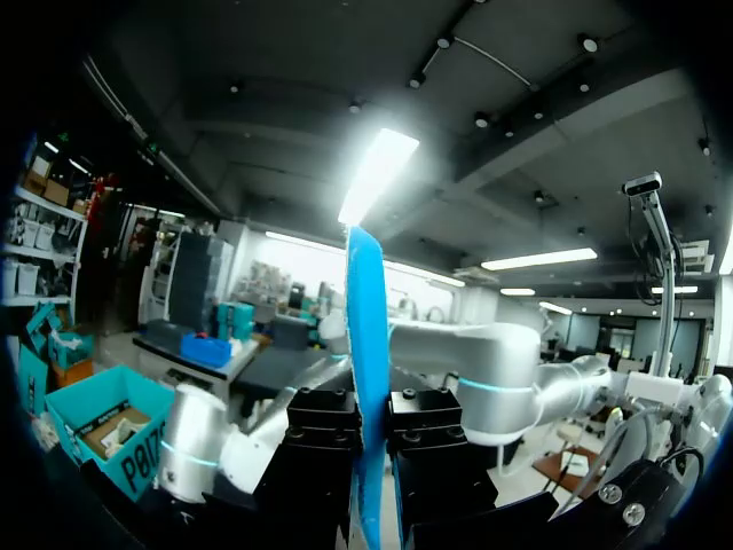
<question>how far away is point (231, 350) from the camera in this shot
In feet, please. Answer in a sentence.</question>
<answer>Relative to the camera, point (231, 350) sits at a depth of 4.5 ft.</answer>
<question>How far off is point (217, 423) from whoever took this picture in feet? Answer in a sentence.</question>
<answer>The estimated depth of point (217, 423) from the camera is 0.8 ft.</answer>
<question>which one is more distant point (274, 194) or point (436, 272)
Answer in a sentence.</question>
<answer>Of point (274, 194) and point (436, 272), the one farther from the camera is point (436, 272).</answer>
